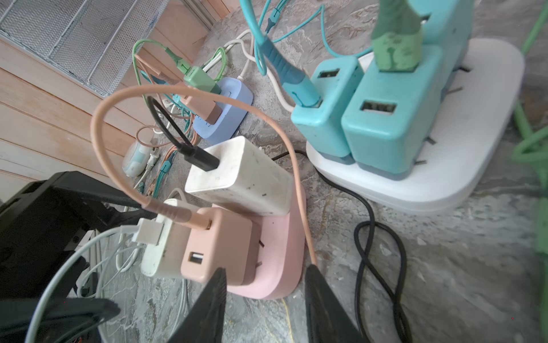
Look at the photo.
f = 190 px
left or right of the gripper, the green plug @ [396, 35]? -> Right.
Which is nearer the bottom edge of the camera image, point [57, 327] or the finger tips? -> Point [57, 327].
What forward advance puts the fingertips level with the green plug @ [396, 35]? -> Roughly 1.6 cm.
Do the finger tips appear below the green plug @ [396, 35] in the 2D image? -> Yes.
